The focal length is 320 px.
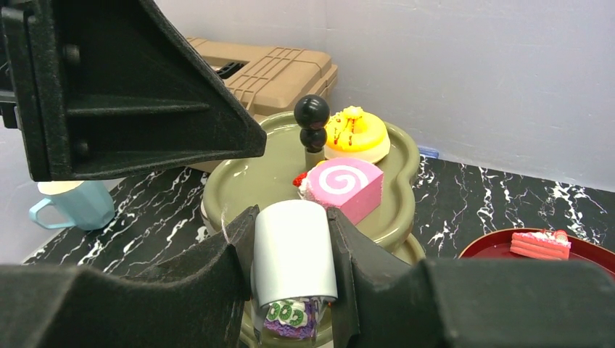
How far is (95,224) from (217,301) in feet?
2.000

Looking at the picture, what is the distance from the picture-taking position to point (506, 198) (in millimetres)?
585

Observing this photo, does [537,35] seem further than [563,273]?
Yes

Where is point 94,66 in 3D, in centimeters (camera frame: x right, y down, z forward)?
(-7.0, -3.6, 10.1)

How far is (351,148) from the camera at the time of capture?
28.2cm

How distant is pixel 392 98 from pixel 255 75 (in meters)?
0.303

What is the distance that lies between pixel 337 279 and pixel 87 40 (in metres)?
0.110

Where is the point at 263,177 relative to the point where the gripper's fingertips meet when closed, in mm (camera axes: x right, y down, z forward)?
(-34, -17, 149)

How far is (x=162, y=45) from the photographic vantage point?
0.352ft

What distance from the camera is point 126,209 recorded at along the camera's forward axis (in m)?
0.614

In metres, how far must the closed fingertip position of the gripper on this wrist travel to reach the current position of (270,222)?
0.030

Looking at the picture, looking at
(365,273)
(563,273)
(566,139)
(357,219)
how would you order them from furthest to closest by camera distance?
(566,139)
(357,219)
(365,273)
(563,273)

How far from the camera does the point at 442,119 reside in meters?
0.651

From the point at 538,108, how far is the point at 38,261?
925mm

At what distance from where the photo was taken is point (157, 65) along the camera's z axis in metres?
0.110

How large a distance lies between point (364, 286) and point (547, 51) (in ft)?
2.103

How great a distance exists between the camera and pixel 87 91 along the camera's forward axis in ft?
0.341

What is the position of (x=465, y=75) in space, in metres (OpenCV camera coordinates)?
(0.295, -0.192, 0.586)

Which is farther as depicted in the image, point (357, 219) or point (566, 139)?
point (566, 139)

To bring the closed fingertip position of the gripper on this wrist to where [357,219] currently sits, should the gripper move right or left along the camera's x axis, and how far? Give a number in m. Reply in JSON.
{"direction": "right", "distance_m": 0.046}

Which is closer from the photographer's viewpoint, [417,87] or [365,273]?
[365,273]

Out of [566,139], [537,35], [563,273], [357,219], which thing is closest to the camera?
[563,273]

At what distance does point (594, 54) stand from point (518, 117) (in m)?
0.137

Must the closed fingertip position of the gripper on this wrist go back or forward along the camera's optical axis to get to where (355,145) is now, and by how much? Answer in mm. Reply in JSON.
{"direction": "forward", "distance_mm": 133}

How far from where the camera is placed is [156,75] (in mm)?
111

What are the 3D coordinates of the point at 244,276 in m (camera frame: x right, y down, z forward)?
(-0.022, 0.035, 0.109)

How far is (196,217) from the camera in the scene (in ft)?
1.936
